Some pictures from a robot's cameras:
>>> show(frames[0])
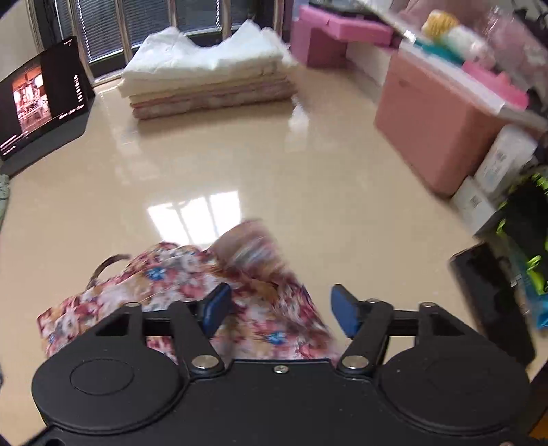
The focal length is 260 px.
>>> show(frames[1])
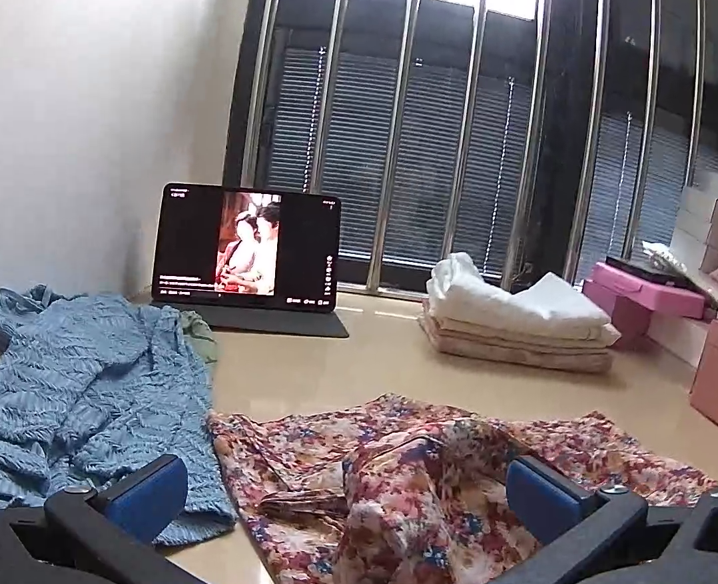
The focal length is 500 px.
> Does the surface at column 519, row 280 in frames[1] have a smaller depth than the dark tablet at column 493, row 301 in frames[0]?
Nope
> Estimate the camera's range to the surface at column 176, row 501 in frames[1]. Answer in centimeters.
12.0 cm
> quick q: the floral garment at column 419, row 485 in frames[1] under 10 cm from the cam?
Nope
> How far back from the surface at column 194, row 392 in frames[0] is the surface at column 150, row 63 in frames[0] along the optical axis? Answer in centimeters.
23.6 cm
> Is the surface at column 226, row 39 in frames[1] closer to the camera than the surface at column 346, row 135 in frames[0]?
Nope
